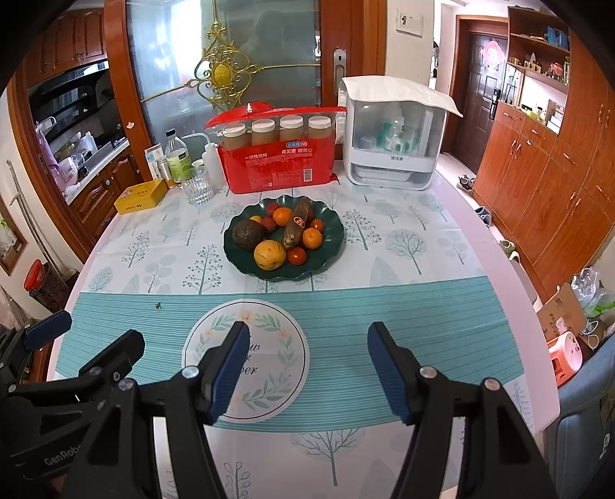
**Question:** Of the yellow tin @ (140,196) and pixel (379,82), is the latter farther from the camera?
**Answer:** no

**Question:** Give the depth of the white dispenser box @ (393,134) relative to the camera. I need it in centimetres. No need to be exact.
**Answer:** approximately 50 centimetres

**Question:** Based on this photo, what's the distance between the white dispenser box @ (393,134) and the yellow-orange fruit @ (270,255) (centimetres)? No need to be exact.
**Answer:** approximately 43 centimetres

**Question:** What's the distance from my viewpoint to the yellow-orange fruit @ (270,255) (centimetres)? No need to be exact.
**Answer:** approximately 39 centimetres

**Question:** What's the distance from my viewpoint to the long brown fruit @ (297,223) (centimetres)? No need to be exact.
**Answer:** approximately 44 centimetres

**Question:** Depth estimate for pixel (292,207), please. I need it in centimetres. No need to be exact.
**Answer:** approximately 53 centimetres

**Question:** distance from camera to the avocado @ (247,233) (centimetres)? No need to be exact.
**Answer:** approximately 42 centimetres

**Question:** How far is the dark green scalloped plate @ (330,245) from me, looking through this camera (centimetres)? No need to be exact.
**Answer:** approximately 44 centimetres

